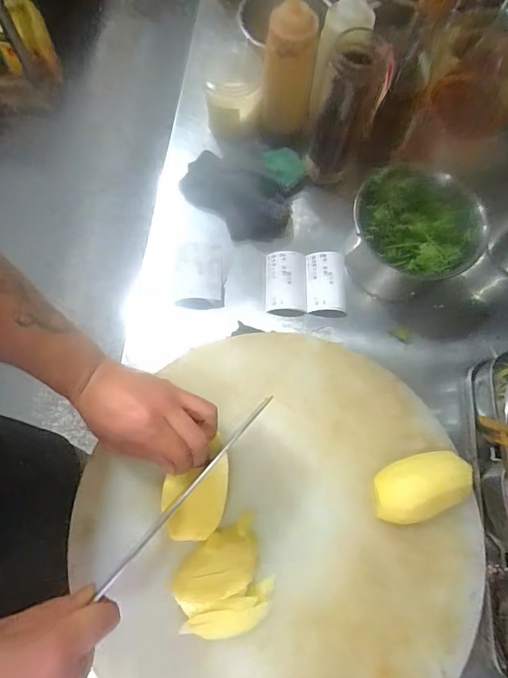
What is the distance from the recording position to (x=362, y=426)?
1.473 feet

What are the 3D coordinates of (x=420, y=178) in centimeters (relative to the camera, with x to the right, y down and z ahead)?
(19.6, -18.8, 48.7)

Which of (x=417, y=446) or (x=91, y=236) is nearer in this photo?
(x=417, y=446)

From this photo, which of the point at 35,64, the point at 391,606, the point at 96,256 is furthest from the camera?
the point at 35,64

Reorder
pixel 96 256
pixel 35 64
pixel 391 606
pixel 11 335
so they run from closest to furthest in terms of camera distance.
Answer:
pixel 11 335, pixel 391 606, pixel 96 256, pixel 35 64

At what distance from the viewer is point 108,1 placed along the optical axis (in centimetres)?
206.1

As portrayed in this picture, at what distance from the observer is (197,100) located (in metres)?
0.626

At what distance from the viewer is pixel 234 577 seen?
40.4cm

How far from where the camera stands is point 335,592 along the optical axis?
0.405 m

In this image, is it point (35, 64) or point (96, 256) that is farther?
point (35, 64)

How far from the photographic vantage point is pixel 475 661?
41.6 cm

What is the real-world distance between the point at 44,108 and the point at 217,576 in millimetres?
1988

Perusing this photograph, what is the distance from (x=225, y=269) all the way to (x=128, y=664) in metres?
0.425

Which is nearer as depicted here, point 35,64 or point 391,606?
point 391,606

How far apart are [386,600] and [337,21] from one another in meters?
0.620

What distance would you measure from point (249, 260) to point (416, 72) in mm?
293

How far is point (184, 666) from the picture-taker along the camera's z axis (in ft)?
1.240

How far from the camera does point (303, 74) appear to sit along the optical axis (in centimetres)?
50.1

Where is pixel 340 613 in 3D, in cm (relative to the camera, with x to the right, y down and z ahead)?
(8.4, 26.6, 40.1)

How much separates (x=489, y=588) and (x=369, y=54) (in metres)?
0.564

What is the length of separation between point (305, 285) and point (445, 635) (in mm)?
392

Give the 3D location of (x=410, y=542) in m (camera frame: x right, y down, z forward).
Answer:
(0.157, 0.204, 0.414)

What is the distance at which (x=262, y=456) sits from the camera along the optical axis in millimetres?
440
